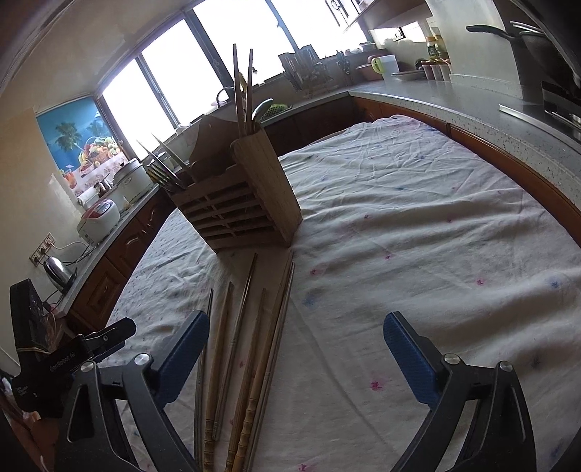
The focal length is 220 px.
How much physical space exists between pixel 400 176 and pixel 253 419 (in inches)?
13.00

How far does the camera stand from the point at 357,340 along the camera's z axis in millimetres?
154

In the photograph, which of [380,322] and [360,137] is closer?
[380,322]

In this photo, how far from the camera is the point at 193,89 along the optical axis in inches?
59.48

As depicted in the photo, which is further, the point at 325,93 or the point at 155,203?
the point at 155,203

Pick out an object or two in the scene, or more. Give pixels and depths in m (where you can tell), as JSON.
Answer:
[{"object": "dish rack", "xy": [309, 76], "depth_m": 1.203}, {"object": "grey counter", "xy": [472, 98]}, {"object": "spoon", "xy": [262, 108], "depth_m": 0.216}]

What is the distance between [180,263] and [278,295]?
24.6 cm

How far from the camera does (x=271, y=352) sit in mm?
173

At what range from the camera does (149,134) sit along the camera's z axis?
1.737 meters

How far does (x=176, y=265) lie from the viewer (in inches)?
14.54

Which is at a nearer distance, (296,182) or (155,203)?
(296,182)

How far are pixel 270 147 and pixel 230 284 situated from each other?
17.2 cm

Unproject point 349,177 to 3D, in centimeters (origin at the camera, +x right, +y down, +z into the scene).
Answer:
(8.5, -11.3, 33.4)

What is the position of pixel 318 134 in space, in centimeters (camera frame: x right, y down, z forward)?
(13.8, -66.9, 117.6)

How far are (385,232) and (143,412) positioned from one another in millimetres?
235

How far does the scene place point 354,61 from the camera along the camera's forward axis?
3.826 ft

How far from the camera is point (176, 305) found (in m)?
0.283

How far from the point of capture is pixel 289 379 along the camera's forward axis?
151mm
